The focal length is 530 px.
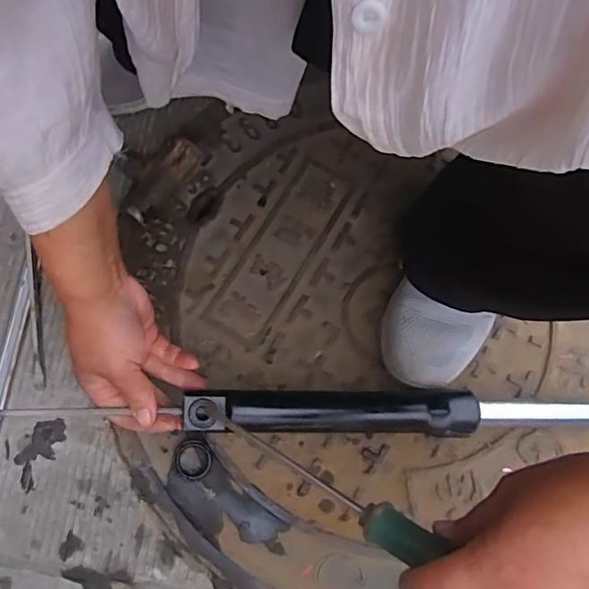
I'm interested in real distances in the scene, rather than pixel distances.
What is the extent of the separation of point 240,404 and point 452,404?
7.26 inches

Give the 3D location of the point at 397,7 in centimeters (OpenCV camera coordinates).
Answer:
(3.5, -10.0, 20.4)

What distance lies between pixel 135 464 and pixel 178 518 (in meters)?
0.063

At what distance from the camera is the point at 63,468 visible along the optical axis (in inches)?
17.96

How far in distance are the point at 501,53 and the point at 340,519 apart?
40.0 cm

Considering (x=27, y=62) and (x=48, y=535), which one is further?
(x=48, y=535)

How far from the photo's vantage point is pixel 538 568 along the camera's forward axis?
243 millimetres

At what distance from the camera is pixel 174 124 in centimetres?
57.6

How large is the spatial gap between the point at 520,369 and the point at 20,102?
0.491m

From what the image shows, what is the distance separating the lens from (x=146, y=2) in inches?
10.46

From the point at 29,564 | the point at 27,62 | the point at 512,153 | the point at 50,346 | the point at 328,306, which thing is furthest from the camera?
the point at 328,306

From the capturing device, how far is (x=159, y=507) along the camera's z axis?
45.8 centimetres

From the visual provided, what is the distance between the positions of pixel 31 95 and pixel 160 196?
244 millimetres

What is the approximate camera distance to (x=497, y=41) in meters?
0.203

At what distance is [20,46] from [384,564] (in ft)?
1.568

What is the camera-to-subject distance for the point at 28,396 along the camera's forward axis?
18.65 inches

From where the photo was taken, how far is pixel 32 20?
0.914 ft

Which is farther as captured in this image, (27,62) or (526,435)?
(526,435)

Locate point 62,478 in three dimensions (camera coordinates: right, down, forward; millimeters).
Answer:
(-212, 168, 453)

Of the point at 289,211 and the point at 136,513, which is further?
the point at 289,211

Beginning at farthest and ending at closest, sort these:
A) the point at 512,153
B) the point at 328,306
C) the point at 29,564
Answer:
the point at 328,306, the point at 29,564, the point at 512,153

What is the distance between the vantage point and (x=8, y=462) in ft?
1.480

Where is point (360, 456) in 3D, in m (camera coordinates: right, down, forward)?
(0.059, 0.153, 0.503)
